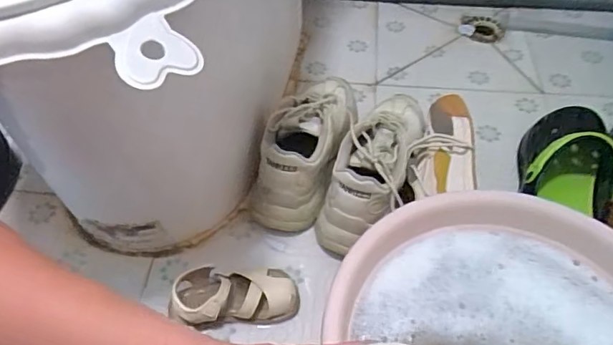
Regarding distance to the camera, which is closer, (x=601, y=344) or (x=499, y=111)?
(x=601, y=344)

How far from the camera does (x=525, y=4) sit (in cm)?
104.2

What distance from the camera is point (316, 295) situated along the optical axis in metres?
0.639

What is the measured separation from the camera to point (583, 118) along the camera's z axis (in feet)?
2.397

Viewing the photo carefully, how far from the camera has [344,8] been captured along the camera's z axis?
3.506 ft

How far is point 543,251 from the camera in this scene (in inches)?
21.90

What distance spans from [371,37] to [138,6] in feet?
2.338

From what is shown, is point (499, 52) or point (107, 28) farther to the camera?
point (499, 52)

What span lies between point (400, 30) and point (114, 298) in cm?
86.1

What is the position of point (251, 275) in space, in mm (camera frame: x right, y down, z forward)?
(-68, 129, 618)

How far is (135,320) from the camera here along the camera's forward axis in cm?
29.7

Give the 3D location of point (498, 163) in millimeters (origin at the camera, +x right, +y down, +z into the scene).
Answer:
(312, -15, 806)

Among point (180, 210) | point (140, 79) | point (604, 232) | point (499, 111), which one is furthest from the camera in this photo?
point (499, 111)

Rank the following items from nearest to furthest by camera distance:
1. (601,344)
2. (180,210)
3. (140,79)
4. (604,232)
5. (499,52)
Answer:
(140,79), (601,344), (604,232), (180,210), (499,52)

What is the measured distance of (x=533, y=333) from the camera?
0.498m

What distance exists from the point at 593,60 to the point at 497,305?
65.0 centimetres

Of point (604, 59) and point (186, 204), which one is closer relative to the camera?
point (186, 204)

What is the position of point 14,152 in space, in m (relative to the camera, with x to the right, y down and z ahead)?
(-0.453, -0.031, 0.768)

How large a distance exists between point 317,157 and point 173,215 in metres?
0.209

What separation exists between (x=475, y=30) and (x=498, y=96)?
21.2 centimetres

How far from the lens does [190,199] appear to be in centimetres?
67.3

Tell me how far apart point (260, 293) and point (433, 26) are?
0.698 meters

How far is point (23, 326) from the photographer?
0.947 feet
